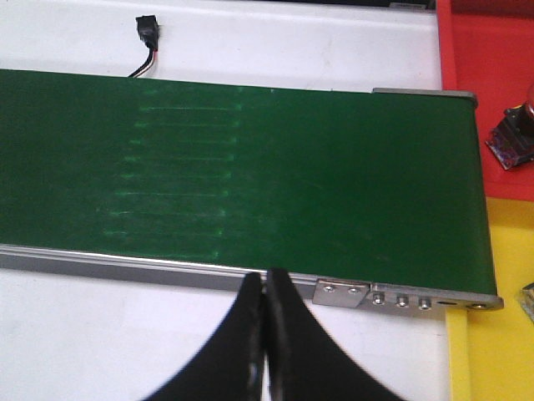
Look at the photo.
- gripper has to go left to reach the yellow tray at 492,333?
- No.
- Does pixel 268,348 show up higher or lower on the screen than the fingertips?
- Lower.
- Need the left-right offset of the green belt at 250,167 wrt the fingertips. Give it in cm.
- 1.4 centimetres to the left.
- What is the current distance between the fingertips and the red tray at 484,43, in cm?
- 42.2 centimetres.
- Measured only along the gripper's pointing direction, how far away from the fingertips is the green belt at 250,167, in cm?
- 18.6 centimetres.
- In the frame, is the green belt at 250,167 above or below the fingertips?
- Above.
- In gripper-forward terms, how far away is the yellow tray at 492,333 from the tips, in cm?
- 15.3 centimetres.
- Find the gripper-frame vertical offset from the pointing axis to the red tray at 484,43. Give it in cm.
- 6.3 centimetres up.
